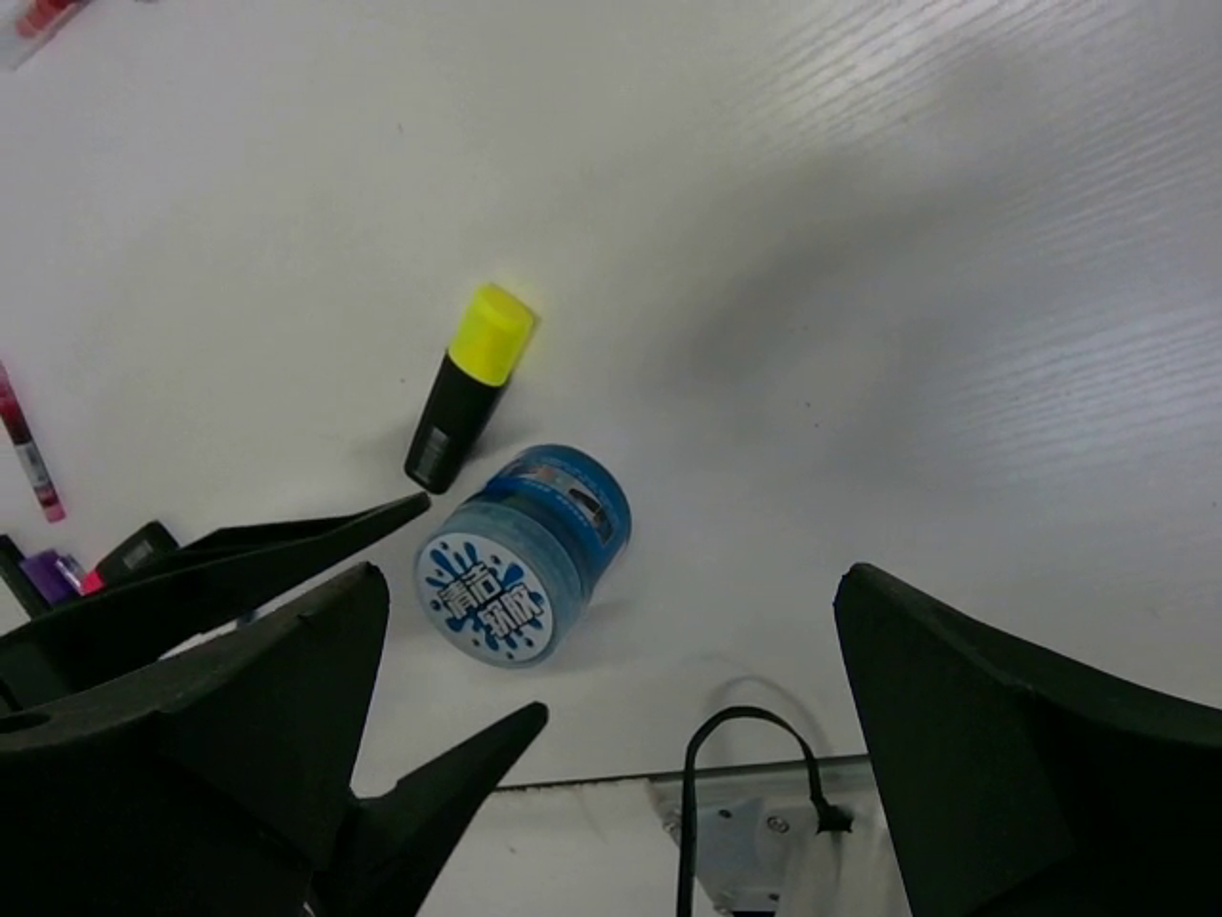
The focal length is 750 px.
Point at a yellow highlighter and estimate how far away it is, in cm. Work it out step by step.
Pixel: (485, 348)
Edge pixels: (438, 376), (496, 405)
Span in pixels = √((496 - 438)² + (405 - 376)²) = 65 px
True span ≈ 2.7 cm
Distance = focal length · true span / span in pixels = 750 · 2.7 / 65 = 31.2 cm
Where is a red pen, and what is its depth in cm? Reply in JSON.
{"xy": [10, 411], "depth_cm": 46.3}
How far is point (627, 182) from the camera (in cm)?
26.1
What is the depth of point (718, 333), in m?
0.273
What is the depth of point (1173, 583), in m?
0.252
